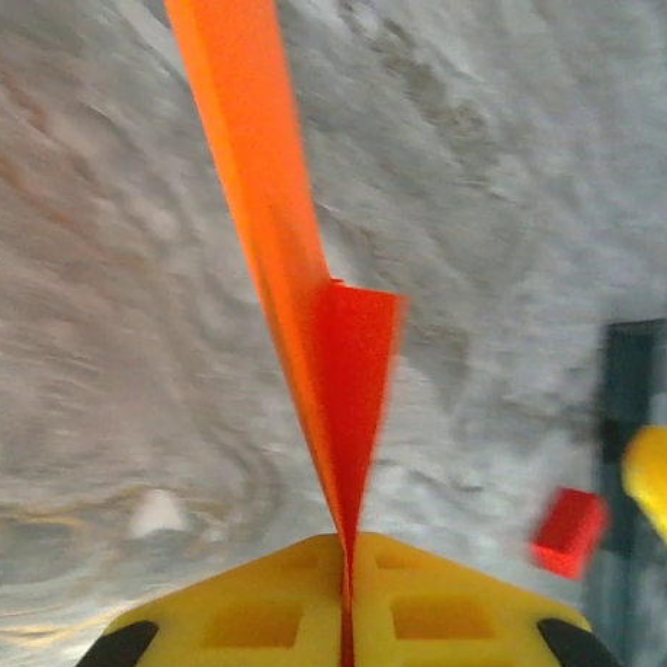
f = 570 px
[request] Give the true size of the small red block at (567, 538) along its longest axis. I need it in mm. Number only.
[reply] 66
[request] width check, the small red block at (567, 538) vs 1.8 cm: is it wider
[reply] Yes.
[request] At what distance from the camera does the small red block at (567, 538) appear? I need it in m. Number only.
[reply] 0.411
